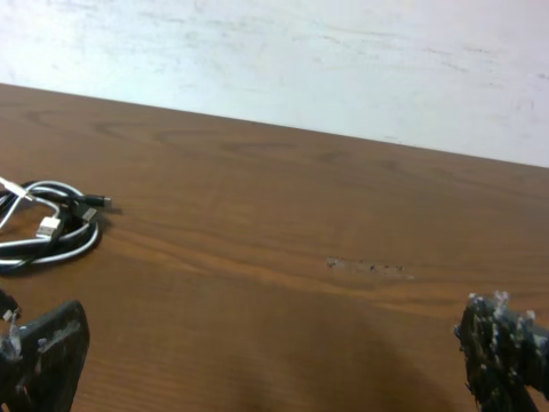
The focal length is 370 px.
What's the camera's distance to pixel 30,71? 611 mm.
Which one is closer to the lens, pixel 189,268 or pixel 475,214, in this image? Pixel 189,268.
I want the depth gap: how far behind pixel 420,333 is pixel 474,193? 191 mm.
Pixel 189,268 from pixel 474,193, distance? 374 mm.
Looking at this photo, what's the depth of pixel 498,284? 346 mm.
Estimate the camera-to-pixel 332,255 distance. 354 mm.
